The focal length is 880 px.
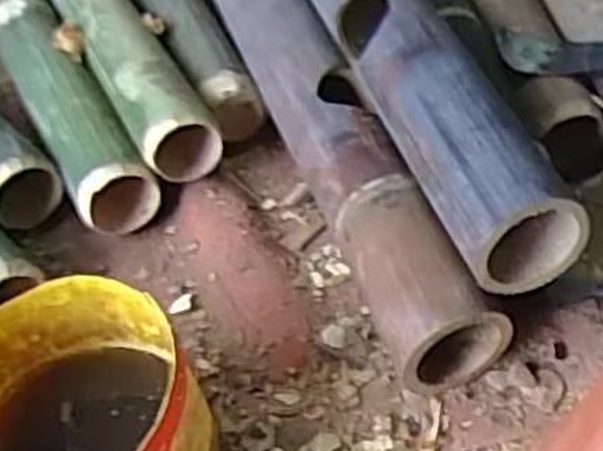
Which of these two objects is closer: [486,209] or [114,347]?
[486,209]

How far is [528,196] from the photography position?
48.1cm

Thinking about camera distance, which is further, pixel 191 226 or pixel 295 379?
pixel 191 226

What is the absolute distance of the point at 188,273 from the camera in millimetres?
653

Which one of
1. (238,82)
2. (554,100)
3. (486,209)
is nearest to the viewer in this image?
(486,209)

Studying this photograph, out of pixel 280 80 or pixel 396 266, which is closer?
pixel 396 266

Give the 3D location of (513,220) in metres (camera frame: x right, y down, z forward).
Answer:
(0.118, -0.003, 0.480)

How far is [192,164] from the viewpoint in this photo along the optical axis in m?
0.676

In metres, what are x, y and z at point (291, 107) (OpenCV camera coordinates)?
(-0.006, -0.087, 0.654)

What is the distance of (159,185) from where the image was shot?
2.205 ft

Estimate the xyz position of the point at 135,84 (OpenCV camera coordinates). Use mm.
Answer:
(-125, -108, 694)

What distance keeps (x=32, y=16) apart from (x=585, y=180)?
0.509m

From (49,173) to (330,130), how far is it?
22.0 cm

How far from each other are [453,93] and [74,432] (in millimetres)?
307

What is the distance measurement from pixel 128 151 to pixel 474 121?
27.3 cm

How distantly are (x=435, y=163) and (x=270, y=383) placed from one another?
7.12 inches

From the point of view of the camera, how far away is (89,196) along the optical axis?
65.8cm

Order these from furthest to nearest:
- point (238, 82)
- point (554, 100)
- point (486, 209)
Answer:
point (238, 82), point (554, 100), point (486, 209)

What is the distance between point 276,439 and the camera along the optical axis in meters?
0.539

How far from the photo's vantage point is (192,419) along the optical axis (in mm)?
491

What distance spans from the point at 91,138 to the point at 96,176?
0.136 feet

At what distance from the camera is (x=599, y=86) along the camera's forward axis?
2.110 ft

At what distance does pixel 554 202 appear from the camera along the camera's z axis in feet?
1.580
